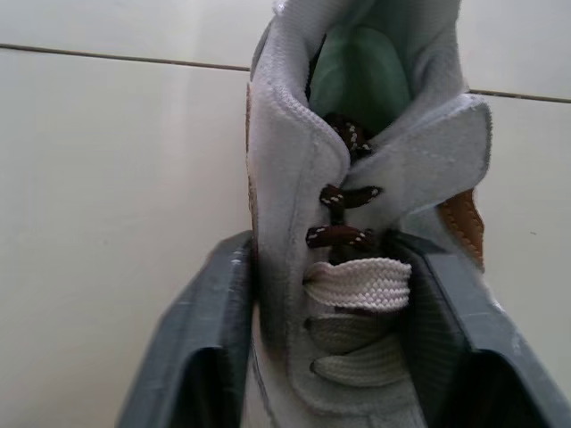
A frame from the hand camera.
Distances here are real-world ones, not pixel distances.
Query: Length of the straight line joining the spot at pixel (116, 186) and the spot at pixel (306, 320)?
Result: About 81 mm, straight-line.
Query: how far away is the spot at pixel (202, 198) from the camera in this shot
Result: I'd estimate 119 mm.
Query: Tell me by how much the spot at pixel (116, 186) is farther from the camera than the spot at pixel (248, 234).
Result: The spot at pixel (116, 186) is 28 mm farther back.
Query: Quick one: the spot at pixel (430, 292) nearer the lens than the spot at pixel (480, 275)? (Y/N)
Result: Y
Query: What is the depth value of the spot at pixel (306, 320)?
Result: Around 79 mm.
